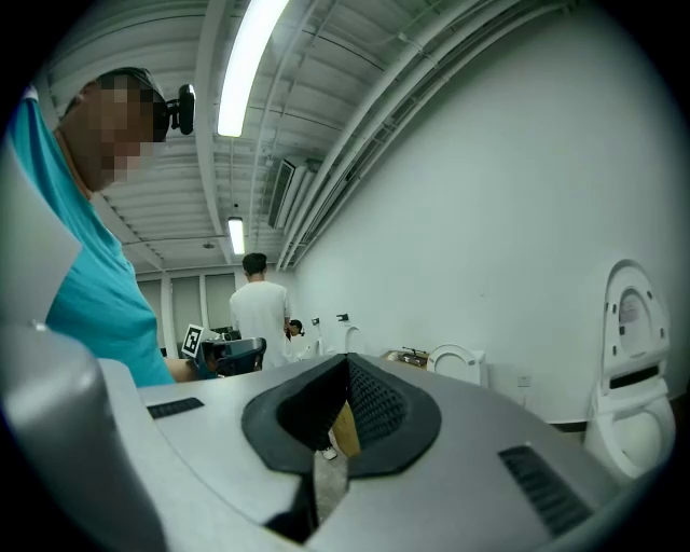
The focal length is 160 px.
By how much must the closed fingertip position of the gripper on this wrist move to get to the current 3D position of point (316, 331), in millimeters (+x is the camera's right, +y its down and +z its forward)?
(-632, 1208, 3257)

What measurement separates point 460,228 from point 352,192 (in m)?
1.456

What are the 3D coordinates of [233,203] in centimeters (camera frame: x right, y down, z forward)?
(-166.7, -104.1, 200.9)

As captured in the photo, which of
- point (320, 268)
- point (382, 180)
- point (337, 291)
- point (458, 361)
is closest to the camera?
point (458, 361)

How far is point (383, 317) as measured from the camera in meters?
1.692

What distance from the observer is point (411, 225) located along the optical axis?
52.05 inches

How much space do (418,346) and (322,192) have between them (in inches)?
77.40

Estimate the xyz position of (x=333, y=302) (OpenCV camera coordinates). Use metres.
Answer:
(-0.202, 0.479, 2.636)

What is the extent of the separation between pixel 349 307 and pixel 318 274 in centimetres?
112.0

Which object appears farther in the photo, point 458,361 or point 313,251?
point 313,251

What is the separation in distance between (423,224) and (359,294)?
1143 millimetres

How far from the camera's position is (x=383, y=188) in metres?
1.543

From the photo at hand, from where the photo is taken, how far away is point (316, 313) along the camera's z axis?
3308 mm

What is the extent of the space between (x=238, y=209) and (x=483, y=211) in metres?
2.969

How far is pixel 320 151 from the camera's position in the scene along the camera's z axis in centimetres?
166.8

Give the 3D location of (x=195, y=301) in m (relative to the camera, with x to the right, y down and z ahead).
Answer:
(-3.660, 0.682, 3.079)

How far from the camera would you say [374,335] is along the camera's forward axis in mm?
1823

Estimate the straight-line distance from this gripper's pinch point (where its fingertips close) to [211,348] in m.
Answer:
0.297

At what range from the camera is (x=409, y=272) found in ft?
4.525

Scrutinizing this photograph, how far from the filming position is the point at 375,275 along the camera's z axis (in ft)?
5.748

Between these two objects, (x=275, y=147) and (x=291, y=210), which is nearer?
(x=275, y=147)

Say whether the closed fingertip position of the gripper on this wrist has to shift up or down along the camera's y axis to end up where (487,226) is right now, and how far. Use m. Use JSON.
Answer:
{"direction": "up", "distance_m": 0.348}

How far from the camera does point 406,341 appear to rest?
1.431m

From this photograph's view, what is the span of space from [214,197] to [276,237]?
1.814m

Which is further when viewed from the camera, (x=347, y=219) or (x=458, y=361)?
(x=347, y=219)

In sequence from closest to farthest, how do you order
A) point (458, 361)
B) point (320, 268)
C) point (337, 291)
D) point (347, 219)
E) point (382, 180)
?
point (458, 361) → point (382, 180) → point (347, 219) → point (337, 291) → point (320, 268)

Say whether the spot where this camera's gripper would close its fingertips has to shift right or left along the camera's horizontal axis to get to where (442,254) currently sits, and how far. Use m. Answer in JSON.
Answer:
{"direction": "right", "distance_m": 0.733}
